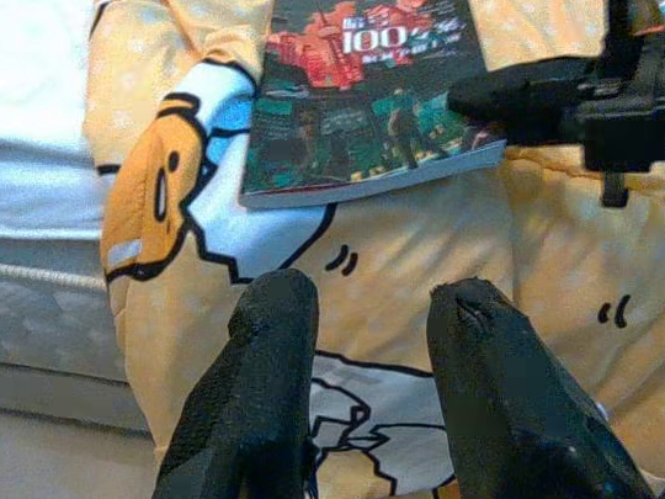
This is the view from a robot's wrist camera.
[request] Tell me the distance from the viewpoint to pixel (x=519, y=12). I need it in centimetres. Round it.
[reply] 37 centimeters from the camera.
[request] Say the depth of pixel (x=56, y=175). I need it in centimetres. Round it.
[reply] Roughly 36 centimeters.
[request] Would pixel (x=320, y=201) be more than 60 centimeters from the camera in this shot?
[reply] Nope
